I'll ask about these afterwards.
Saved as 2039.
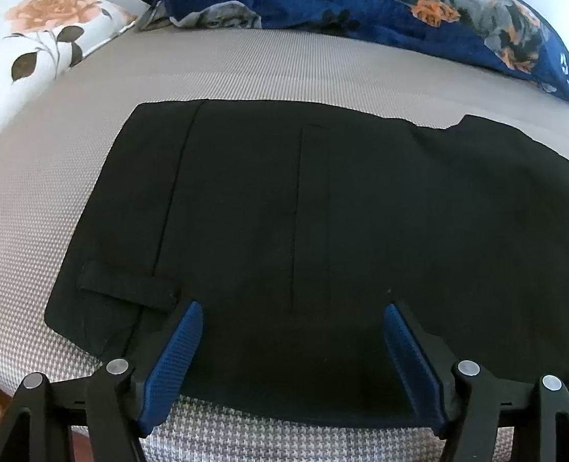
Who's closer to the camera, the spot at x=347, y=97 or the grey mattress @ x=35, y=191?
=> The grey mattress @ x=35, y=191.
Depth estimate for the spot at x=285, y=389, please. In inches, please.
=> 4 inches.
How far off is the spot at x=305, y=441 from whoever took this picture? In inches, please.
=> 4 inches.
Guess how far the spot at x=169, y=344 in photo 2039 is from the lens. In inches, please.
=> 3 inches.
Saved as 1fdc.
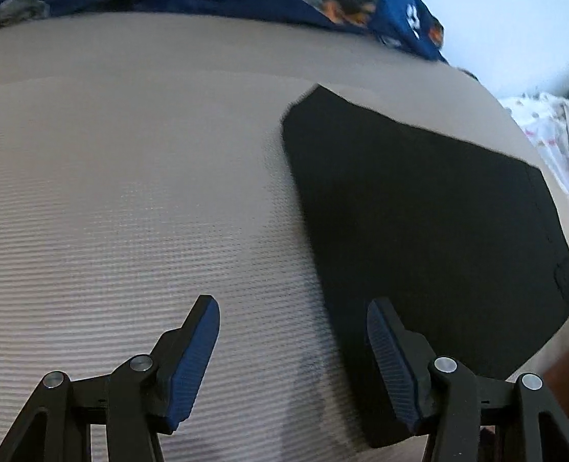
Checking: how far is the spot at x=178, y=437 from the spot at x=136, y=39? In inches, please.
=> 14 inches.
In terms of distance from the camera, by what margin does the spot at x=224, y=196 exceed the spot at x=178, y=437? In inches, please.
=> 3 inches.
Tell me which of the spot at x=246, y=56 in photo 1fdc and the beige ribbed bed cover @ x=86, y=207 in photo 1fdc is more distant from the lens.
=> The spot at x=246, y=56 in photo 1fdc.
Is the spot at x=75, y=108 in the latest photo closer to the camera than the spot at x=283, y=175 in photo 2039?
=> No.
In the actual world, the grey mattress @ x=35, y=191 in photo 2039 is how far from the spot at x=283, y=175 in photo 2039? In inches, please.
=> 8 inches.
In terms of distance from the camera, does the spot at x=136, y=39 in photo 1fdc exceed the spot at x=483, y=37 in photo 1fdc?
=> No.
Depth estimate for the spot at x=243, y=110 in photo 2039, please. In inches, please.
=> 7 inches.
